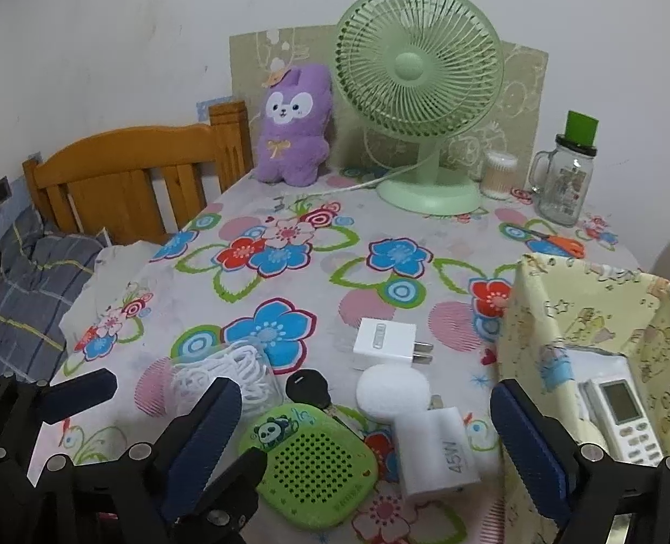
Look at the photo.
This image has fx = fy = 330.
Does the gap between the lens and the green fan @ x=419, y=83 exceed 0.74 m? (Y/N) N
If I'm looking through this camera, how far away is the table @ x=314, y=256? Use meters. 0.385 m, roughly.
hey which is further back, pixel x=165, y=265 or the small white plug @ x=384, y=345 Pixel x=165, y=265 lies farther out.
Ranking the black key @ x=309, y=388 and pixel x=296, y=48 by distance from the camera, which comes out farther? I'd go with pixel x=296, y=48.
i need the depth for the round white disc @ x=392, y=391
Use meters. Somewhere near 0.217 m.
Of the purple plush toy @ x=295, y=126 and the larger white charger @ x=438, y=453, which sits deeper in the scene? I think the purple plush toy.
